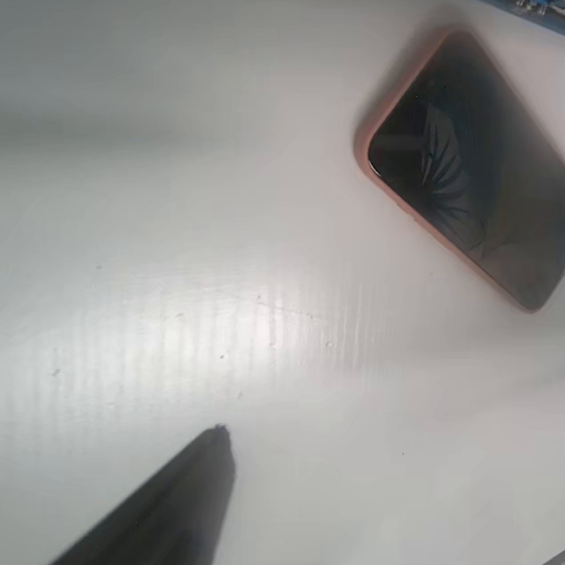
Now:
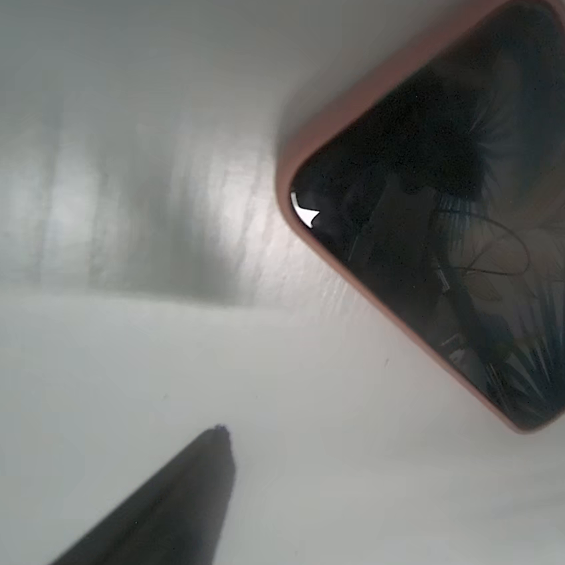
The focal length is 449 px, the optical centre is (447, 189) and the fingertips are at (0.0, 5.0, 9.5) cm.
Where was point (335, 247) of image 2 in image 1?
[394, 188]
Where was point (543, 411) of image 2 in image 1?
[539, 293]
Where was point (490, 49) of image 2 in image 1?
[446, 62]
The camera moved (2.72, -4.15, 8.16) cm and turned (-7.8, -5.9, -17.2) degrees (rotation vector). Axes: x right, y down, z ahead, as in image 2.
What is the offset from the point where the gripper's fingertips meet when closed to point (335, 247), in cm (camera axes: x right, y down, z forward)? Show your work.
In image 1: (394, 188)
Lens distortion: small
Corrected for the turn = (394, 188) rotated by (7.8, 5.9, 17.2) degrees = (451, 119)
Disparity in y = 119 - 247 = -128 px
Pixels from centre = 119 - 189 = -70 px
Depth = (focal length × move down - pixels from centre × move ahead) / disparity = (449 × (-4.15) - (-70) × 8.16) / (-128) = (-1863.35 - (-571.2)) / (-128) = -1292.15 / (-128) = 10.1 cm
Right of the camera = (x - centre x) × depth / focal length = (335 - 447) × 10.1 / 449 = -2.5 cm
Down from the camera = (y - centre y) × depth / focal length = (247 - 189) × 10.1 / 449 = 1.3 cm
Offset = (right, down, depth) - fingertips = (-2.5, 1.3, 10.1) - (0.0, 5.0, 9.5) = (-2.5, -3.7, 0.6) cm
Between the fingers? no
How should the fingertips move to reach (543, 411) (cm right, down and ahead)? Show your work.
In image 1: (539, 293)
Lens distortion: small
Corrected for the turn = (539, 293) rotated by (7.8, 5.9, 17.2) degrees = (559, 262)
Disparity in y = 262 - 411 = -149 px
Pixels from centre = 262 - 189 = 73 px
Depth = (focal length × move down - pixels from centre × move ahead) / disparity = (449 × (-4.15) - 73 × 8.16) / (-149) = (-1863.35 - 595.68) / (-149) = -2459.03 / (-149) = 16.5 cm
Right of the camera ≈ 3.5 cm
Down from the camera ≈ 7.6 cm
Offset = (right, down, depth) - fingertips = (3.5, 7.6, 16.5) - (0.0, 5.0, 9.5) = (3.5, 2.6, 7.0) cm
Between the fingers? no
